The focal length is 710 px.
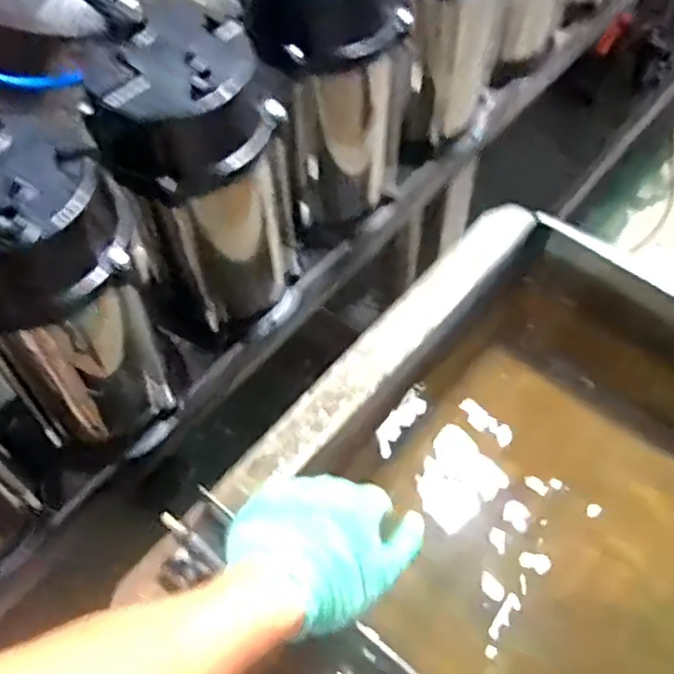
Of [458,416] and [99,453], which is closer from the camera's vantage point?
[99,453]

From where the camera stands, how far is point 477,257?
69.1 cm

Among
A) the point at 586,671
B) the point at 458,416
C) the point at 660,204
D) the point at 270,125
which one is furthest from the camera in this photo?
the point at 660,204

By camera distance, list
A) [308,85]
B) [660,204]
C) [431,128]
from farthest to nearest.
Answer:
[660,204]
[431,128]
[308,85]

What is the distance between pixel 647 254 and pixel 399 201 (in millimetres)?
1193

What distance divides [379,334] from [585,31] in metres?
0.498

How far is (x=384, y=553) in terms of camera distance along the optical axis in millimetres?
473

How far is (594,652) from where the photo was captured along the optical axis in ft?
2.112

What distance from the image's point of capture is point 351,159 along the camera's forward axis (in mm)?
660

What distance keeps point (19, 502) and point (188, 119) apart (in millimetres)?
311

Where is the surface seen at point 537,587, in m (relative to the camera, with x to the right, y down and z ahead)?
(0.196, 0.245, 0.682)

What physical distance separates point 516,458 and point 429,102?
394 millimetres

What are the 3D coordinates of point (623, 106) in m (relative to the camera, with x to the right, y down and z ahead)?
(0.757, -0.607, 1.932)

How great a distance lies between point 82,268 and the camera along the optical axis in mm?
426

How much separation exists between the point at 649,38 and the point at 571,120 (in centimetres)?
26.3

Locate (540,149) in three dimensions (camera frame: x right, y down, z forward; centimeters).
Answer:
(58.1, -53.4, 207.3)

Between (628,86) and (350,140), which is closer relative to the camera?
(350,140)

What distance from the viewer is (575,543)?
2.376ft

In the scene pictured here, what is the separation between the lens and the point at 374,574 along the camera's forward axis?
463 mm

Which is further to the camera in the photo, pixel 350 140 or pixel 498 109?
pixel 498 109

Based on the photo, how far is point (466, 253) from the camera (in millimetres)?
695

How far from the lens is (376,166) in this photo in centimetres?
67.5

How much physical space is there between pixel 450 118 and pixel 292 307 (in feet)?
0.854
